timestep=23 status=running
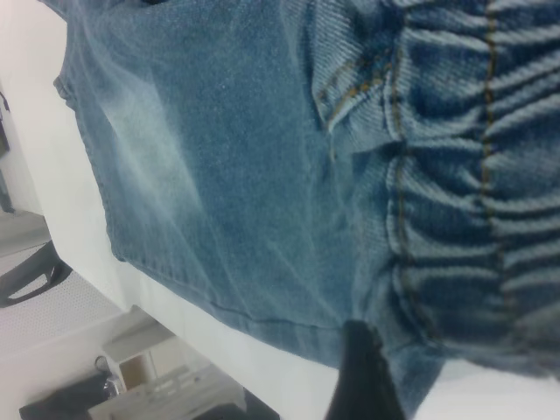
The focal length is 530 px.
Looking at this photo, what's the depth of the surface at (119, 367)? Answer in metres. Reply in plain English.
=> Approximately 3.04 meters.
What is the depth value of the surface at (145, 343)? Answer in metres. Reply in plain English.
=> Looks like 3.13 meters.
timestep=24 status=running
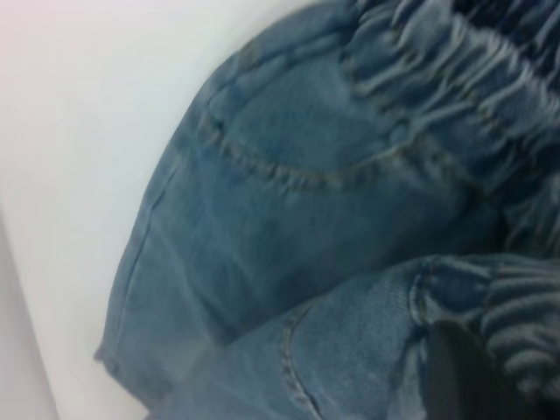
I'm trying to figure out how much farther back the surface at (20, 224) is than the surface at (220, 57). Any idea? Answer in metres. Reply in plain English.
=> My estimate is 0.25 meters.
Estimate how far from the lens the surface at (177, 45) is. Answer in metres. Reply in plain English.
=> Close to 0.25 meters.
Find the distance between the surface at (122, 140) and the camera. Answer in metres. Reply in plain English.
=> Roughly 0.32 meters.
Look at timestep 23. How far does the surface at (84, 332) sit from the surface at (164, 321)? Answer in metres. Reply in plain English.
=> Roughly 2.76 meters in a straight line.
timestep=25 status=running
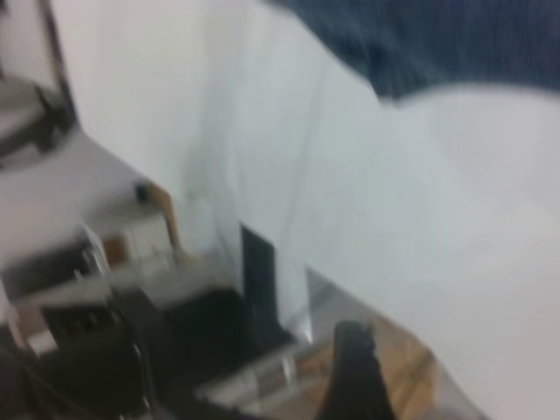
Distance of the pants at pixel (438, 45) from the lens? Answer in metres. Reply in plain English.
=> Around 0.22 meters.
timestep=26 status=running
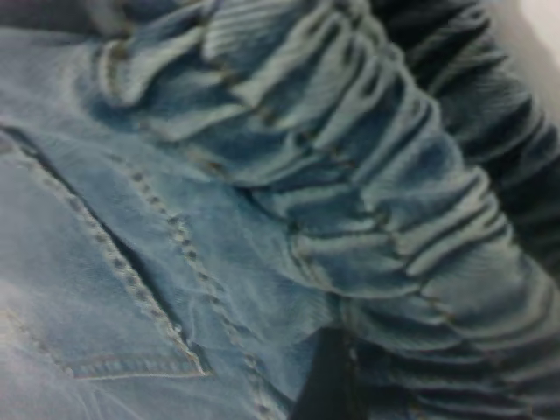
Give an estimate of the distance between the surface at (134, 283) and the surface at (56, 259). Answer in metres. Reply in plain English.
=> Approximately 0.04 meters.
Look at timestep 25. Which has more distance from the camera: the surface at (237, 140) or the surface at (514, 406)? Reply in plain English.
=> The farther one is the surface at (237, 140).
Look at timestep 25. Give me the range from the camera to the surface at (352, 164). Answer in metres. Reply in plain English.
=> The depth is 0.33 meters.
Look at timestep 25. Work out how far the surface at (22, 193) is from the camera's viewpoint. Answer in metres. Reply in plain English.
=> It's roughly 2.81 meters from the lens.
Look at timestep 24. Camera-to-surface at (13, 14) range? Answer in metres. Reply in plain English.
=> 0.31 meters from the camera.
